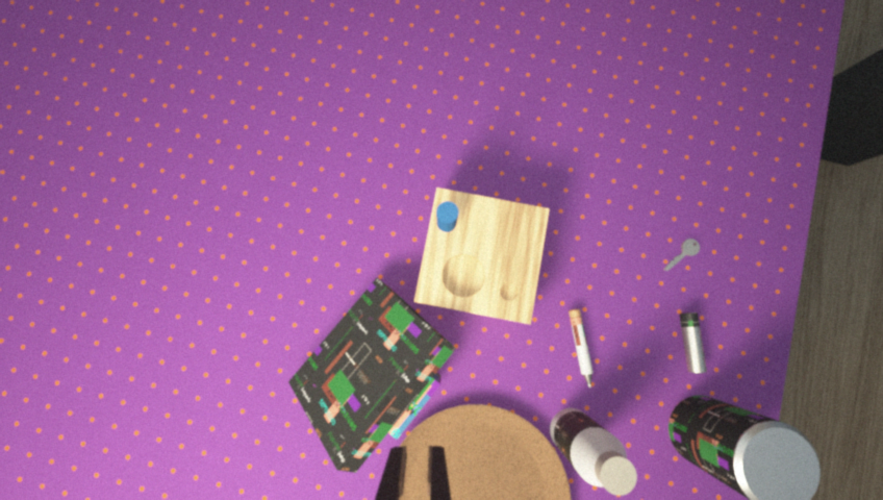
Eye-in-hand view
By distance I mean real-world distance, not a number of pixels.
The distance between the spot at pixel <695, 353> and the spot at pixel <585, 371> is 122 millimeters.
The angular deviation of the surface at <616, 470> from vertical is 90°.
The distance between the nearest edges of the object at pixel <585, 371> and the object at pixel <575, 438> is 28 millimeters.
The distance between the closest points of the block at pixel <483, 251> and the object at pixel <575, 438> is 108 millimeters.
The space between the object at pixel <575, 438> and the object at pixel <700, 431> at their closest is 82 millimeters.
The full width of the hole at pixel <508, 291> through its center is 19 millimeters.
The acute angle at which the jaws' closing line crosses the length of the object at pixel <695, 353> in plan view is 86°.
